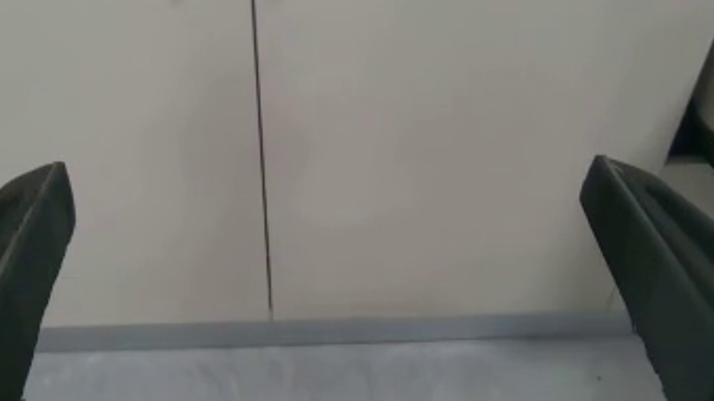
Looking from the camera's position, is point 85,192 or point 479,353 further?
point 479,353

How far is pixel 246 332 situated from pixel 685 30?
22.59 inches

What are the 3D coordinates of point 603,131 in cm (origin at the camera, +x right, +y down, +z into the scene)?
(22.2, -6.3, 66.0)

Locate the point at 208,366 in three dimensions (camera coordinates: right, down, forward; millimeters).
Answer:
(-191, 212, 870)

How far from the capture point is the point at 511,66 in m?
0.60

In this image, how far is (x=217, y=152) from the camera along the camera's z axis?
0.62m

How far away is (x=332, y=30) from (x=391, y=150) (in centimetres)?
13.5

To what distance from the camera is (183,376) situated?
0.86 meters

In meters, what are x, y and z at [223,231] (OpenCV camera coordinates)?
(-0.136, 0.031, 0.689)

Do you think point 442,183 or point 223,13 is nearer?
point 223,13

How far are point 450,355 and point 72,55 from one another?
1.944ft

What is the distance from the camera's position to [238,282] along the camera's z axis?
0.74 metres

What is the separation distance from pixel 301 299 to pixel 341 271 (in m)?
0.06

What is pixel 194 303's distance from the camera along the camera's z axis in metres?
0.75

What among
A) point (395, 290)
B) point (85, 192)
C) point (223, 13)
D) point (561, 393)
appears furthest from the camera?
point (561, 393)

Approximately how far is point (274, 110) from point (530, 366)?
0.50 m

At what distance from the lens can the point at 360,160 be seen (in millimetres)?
651

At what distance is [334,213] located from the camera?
0.69 meters

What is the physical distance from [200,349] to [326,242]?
0.934 feet

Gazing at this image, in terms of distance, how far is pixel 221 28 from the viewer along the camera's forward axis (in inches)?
21.51

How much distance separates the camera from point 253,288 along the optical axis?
74.8cm

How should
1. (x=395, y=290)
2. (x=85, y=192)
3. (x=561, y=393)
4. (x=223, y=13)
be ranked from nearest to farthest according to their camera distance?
(x=223, y=13), (x=85, y=192), (x=395, y=290), (x=561, y=393)

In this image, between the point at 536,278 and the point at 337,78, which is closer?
the point at 337,78
